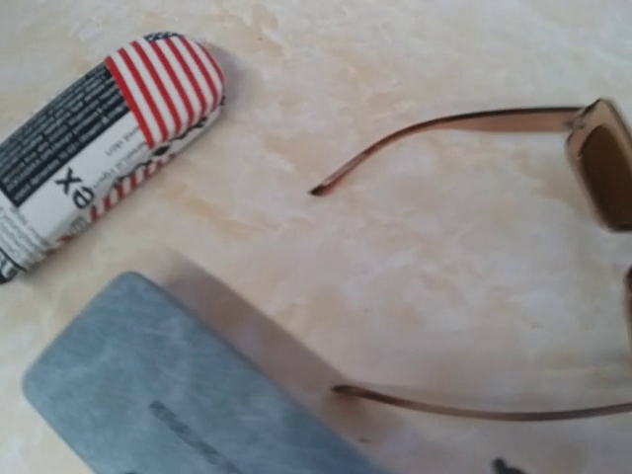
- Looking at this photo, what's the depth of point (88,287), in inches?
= 8.7
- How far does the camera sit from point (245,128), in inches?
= 10.3
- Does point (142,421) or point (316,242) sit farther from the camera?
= point (316,242)
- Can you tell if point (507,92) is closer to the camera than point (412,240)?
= no
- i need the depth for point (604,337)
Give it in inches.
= 8.5
